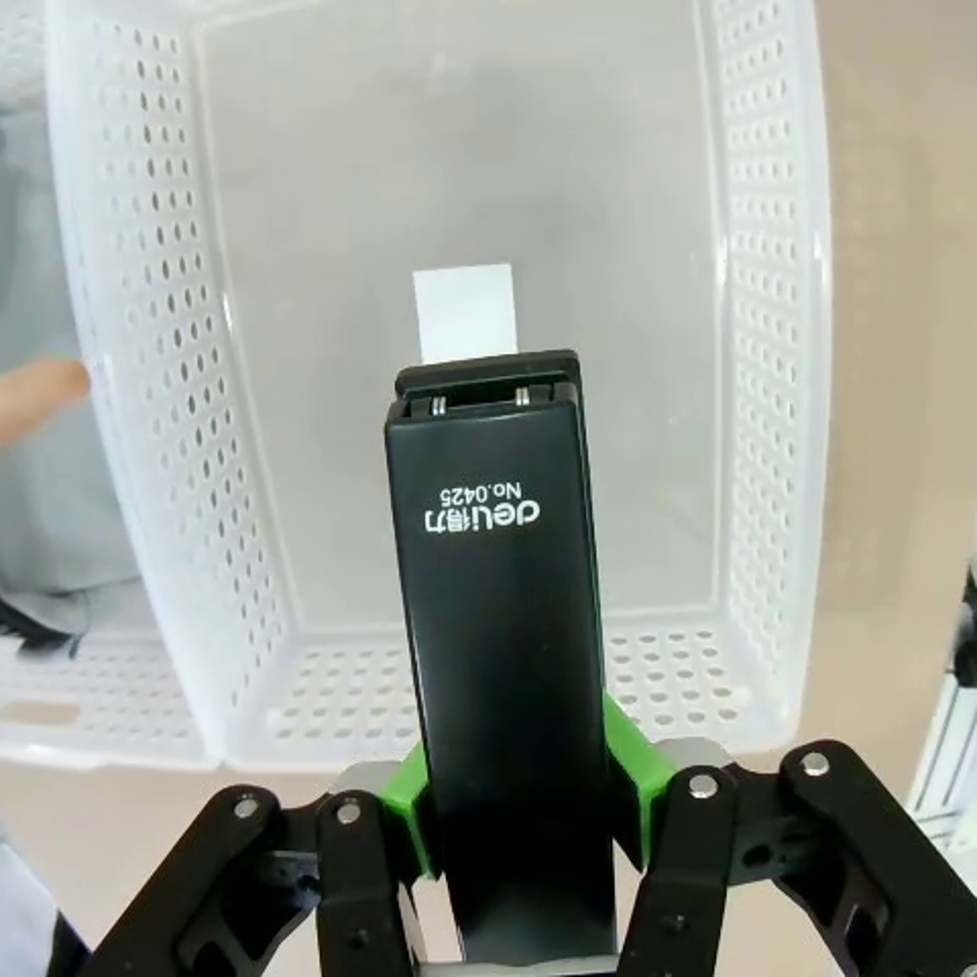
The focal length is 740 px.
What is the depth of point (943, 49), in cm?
20.6
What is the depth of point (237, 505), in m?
0.278
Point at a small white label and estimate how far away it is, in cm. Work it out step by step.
Position in the image: (465, 304)
Endpoints: (417, 318), (514, 308)
Apparent span = sqrt((514 - 417)^2 + (318 - 308)^2) = 98 px
Actual span ≈ 3.6 cm
Distance from the camera = focal length * actual span / apparent span = 740 * 3.6 / 98 = 27.2 cm
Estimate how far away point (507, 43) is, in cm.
22.2
